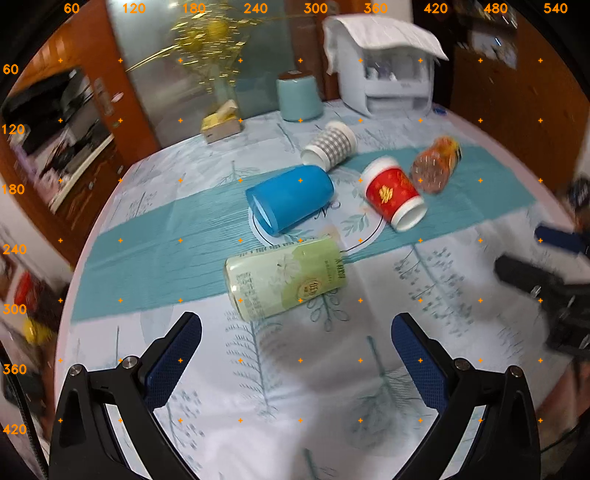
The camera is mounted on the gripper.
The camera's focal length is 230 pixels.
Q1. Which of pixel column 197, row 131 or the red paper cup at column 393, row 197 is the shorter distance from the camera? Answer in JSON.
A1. {"result": "red paper cup at column 393, row 197"}

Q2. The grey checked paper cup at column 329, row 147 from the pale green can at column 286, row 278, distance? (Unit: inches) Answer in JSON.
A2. {"result_in": 9.4}

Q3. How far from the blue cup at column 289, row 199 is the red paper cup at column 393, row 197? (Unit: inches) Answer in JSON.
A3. {"result_in": 4.9}

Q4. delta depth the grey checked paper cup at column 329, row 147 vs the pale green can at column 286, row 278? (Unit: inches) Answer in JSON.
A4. {"result_in": 5.4}

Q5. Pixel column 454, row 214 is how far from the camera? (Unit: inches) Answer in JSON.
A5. {"result_in": 10.8}

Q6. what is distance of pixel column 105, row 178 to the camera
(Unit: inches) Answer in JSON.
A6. {"result_in": 46.4}

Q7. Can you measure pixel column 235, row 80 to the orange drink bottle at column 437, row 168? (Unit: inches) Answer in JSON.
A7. {"result_in": 24.7}

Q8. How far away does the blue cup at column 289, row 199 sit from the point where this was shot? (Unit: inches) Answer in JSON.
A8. {"result_in": 10.4}

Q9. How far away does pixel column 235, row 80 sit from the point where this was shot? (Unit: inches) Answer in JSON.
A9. {"result_in": 21.3}

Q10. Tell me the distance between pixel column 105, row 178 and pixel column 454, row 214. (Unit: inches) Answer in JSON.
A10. {"result_in": 75.6}

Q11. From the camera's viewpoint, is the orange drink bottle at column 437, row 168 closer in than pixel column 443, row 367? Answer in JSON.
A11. {"result": false}

